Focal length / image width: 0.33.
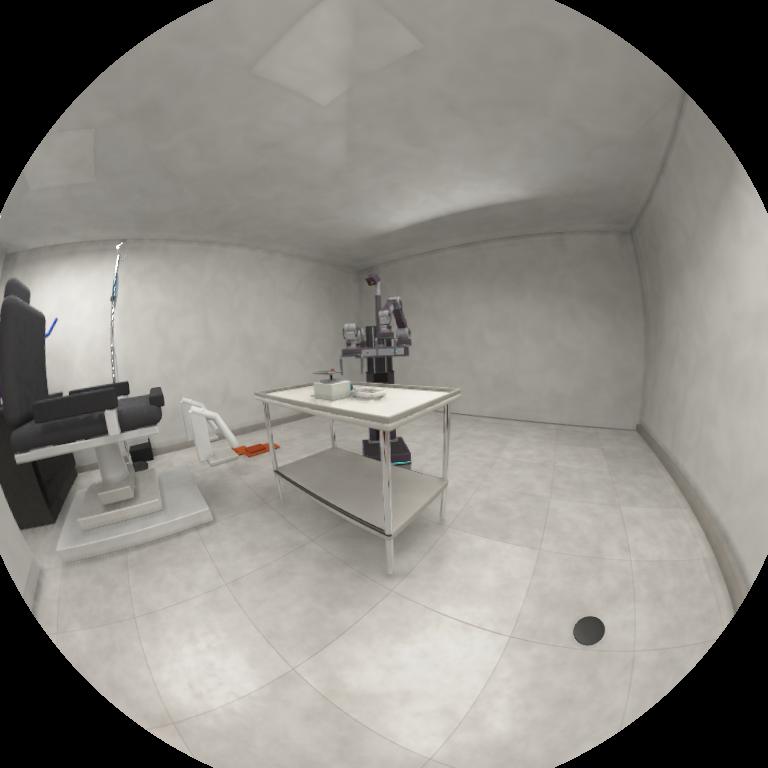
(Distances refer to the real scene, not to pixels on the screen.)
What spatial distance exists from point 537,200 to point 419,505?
3262 millimetres

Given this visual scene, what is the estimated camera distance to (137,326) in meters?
2.02

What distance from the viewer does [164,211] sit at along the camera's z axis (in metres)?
1.55

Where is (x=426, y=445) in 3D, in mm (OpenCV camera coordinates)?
(486, 703, 2811)

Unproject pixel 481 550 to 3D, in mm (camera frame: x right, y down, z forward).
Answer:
(544, 930, 1129)

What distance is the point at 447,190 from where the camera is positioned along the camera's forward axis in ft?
6.95

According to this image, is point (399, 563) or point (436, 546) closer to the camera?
point (399, 563)

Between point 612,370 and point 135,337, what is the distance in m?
6.27

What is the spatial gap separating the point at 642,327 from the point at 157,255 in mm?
6564

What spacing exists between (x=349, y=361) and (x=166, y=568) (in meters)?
4.57

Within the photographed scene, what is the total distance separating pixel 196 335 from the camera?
8.907 feet

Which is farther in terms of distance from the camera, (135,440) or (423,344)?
(423,344)

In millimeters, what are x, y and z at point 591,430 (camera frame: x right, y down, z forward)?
(2841, 637, 2611)

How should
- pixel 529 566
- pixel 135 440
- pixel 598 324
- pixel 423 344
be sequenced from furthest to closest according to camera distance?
pixel 423 344, pixel 598 324, pixel 135 440, pixel 529 566

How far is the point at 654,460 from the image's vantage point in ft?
4.76

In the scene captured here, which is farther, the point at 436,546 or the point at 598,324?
the point at 598,324

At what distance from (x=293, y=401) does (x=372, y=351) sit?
35.73 inches

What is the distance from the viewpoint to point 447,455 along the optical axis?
135.9cm

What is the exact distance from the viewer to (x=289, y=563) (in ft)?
3.52

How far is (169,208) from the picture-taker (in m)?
1.54

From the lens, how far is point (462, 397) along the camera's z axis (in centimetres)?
404.5

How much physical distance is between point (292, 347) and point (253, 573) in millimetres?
3541

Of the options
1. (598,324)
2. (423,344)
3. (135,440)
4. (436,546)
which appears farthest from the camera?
(423,344)
